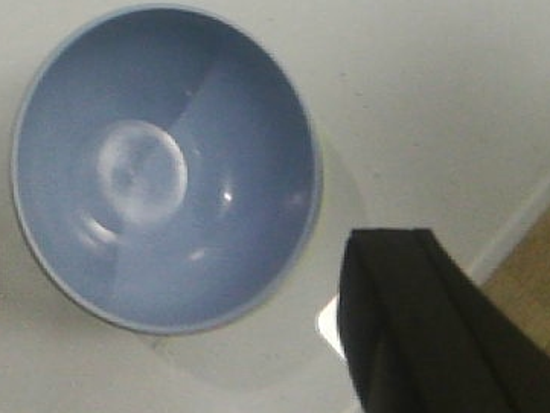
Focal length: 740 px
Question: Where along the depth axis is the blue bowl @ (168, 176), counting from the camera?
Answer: roughly 366 mm

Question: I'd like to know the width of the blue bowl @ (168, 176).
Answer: roughly 126 mm

